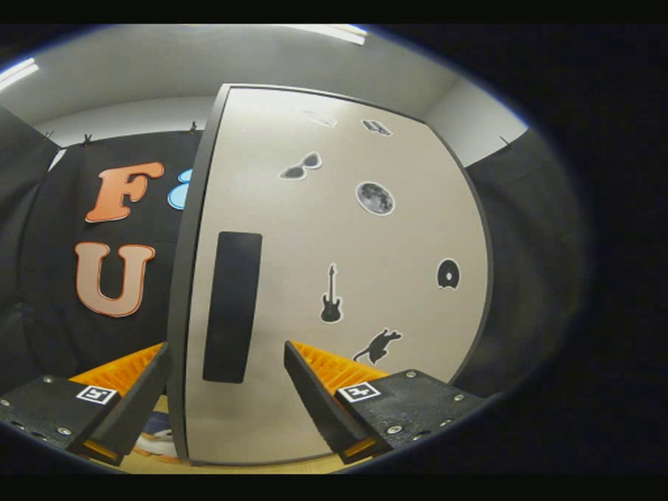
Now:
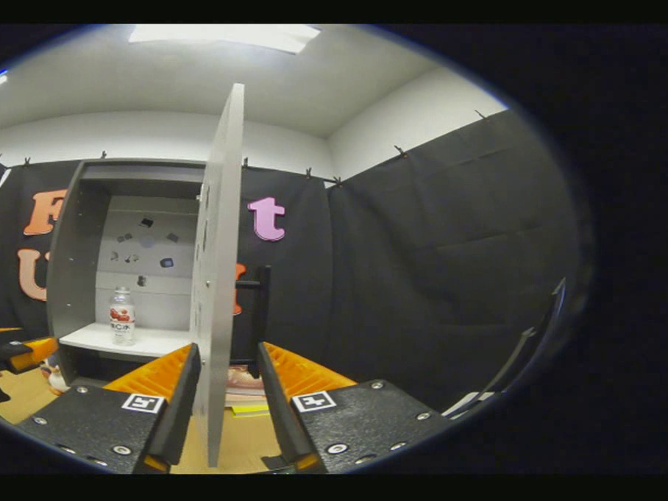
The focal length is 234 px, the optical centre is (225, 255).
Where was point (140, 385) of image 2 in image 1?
on the gripper
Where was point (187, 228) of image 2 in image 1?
hidden
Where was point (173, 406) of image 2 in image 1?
on the gripper
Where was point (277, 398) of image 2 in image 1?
on the gripper
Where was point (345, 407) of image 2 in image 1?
on the gripper
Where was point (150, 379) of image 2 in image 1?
on the gripper
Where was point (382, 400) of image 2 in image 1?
on the gripper
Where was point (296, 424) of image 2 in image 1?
on the gripper
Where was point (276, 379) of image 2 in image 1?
on the gripper
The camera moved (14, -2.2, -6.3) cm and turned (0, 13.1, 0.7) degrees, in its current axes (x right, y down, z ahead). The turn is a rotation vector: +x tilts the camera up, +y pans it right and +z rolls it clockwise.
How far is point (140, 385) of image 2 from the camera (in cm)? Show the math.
In image 1: it moves with the camera, so can't triangulate
Estimated depth ~ 8.4 cm
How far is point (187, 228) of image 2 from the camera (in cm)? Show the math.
In image 1: hidden, so can't triangulate
Estimated depth ~ 85.0 cm
